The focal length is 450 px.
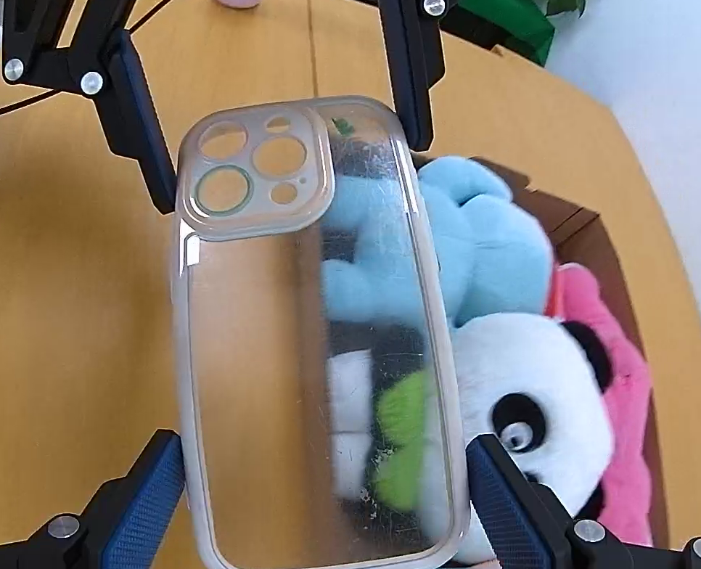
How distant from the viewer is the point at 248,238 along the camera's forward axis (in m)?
0.131

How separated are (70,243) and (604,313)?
48.5 centimetres

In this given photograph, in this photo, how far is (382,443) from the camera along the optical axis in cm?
11.7

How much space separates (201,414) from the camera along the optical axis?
115 mm

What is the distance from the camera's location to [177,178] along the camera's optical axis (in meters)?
0.136

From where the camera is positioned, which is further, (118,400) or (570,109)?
(570,109)

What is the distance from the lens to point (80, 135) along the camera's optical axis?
341 mm

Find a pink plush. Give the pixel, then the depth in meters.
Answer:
[628, 398], 0.310 meters

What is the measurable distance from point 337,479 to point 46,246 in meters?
0.301

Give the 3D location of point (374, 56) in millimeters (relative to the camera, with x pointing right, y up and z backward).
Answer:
(35, 315, -561)

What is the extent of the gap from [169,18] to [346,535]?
0.580 meters

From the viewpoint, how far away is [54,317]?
269mm

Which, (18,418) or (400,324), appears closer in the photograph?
(400,324)

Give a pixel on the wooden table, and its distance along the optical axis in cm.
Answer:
(41, 325), 26.2 cm

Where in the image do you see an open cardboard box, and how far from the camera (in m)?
(607, 252), 0.443 m

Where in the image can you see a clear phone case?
(258, 369)

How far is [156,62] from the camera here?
0.416 metres

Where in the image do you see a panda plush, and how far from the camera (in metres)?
(534,398), 0.221 metres

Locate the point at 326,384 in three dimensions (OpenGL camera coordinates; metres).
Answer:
(-0.006, -0.028, -0.123)

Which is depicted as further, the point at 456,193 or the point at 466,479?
the point at 456,193

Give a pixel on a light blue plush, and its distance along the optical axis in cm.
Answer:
[483,245], 31.3 cm

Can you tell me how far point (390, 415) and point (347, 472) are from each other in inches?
0.78

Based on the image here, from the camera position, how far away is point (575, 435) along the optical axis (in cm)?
21.4
